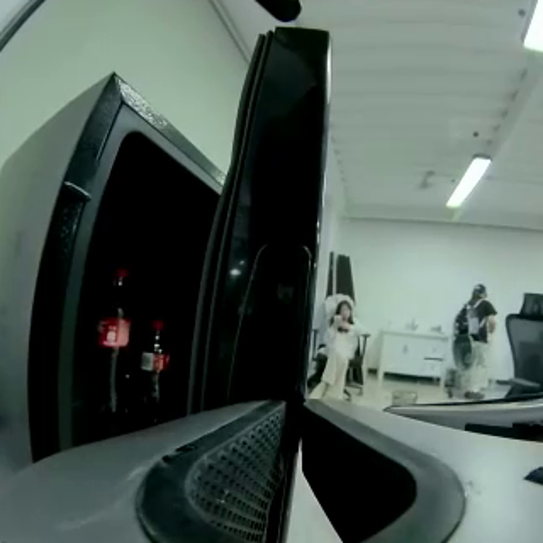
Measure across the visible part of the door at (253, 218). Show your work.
Actual size ≈ 4.3 cm
Edges: (219, 215), (317, 225)
Size in the image = √((317 − 219)² + (225 − 215)²) = 99 px
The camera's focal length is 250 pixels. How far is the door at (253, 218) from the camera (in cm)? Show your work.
Depth = focal length × actual size ÷ size in the image = 250 × 4.3 ÷ 99 = 10.9 cm
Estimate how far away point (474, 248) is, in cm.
376.4
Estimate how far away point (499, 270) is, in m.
3.558
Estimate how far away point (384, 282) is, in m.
4.073
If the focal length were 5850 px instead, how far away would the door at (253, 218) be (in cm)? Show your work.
Depth = focal length × actual size ÷ size in the image = 5850 × 4.3 ÷ 99 = 254.1 cm
